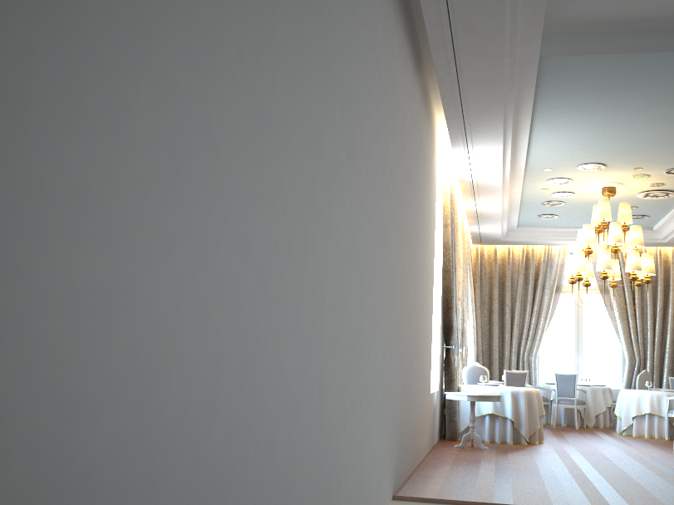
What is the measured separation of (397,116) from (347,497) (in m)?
3.29

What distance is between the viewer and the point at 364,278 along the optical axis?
16.1 feet

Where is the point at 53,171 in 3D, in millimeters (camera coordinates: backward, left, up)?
(-1512, 573, 164)

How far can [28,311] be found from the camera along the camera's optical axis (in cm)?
144

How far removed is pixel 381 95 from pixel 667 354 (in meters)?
13.4

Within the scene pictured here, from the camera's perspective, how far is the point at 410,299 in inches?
295

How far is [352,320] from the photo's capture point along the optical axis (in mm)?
4554

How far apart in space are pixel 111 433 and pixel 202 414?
54 cm

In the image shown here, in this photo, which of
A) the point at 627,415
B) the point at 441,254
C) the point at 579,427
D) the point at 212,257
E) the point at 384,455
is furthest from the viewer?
the point at 579,427

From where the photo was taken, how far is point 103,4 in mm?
1691

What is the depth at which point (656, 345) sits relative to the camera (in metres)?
16.4

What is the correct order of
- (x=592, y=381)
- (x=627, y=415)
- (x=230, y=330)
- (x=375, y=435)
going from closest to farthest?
(x=230, y=330)
(x=375, y=435)
(x=627, y=415)
(x=592, y=381)

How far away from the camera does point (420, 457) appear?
343 inches

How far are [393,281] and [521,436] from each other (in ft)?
19.8

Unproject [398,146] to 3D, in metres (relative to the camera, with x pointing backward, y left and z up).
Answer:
(-6.43, -0.54, 0.92)

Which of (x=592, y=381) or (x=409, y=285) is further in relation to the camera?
(x=592, y=381)

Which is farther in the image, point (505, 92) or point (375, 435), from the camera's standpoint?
point (505, 92)

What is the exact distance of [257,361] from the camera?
9.09ft

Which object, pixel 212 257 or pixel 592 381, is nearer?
pixel 212 257

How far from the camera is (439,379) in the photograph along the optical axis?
11.2 meters

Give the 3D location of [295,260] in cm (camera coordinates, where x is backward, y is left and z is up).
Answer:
(-327, 18, -4)

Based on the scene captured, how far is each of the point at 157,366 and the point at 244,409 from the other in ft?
2.41

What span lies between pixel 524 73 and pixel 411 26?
1444mm
